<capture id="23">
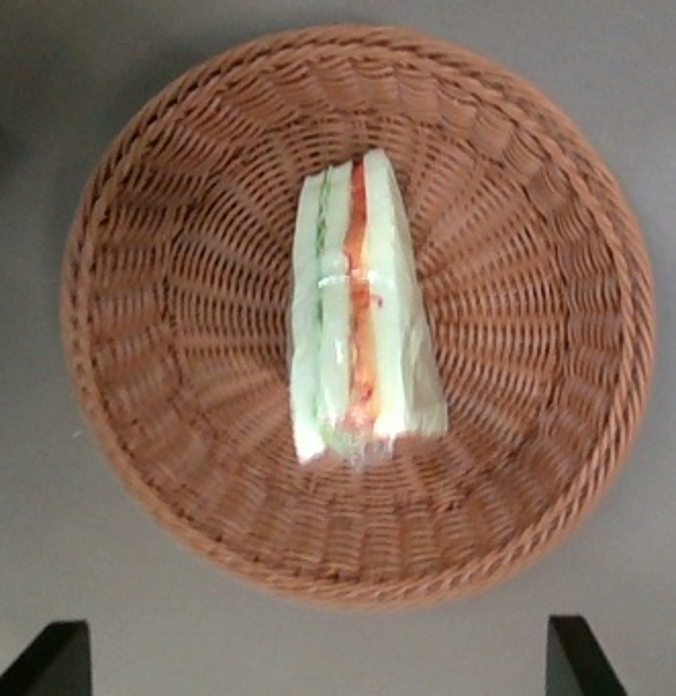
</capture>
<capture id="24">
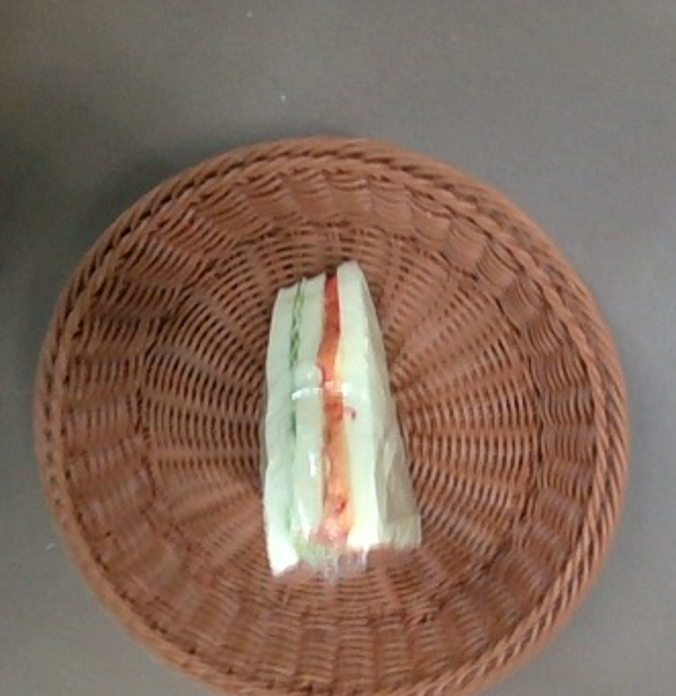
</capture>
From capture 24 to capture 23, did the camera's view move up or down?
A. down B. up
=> A
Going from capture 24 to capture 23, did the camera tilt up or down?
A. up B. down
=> B
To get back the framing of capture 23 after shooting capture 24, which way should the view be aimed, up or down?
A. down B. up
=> A
